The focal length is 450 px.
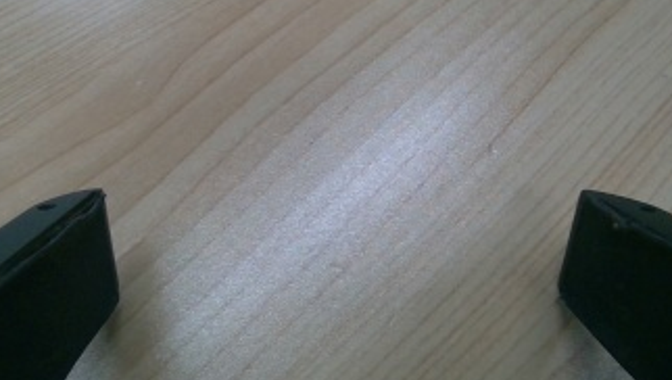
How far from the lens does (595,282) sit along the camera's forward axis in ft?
0.265

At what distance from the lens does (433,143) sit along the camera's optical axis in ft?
0.381

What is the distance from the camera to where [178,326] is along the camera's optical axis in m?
0.092

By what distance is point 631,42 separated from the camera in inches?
5.31

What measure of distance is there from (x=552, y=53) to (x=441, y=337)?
8.7 cm

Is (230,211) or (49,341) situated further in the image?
(230,211)

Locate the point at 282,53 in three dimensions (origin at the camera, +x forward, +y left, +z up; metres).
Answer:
(0.127, 0.015, 0.038)

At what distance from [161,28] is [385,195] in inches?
3.15

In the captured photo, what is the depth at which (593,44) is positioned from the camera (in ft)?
0.439

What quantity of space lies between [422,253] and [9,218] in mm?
96

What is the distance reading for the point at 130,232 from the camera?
10.1 centimetres

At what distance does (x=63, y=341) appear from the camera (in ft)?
0.219

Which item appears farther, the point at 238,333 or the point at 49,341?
the point at 238,333

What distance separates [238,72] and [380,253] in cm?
6.2

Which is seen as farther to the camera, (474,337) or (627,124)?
(627,124)

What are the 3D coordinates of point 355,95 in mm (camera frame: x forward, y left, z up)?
(122, -5, 25)

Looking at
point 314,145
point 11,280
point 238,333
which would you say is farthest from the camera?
point 314,145

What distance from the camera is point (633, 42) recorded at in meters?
0.135

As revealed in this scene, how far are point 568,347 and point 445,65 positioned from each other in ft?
0.250

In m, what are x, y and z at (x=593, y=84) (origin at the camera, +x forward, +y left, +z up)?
(0.127, -0.069, 0.028)

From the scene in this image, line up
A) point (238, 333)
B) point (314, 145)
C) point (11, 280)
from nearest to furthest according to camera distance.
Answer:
point (11, 280) < point (238, 333) < point (314, 145)

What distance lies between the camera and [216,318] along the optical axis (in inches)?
3.69

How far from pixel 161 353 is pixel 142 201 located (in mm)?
36
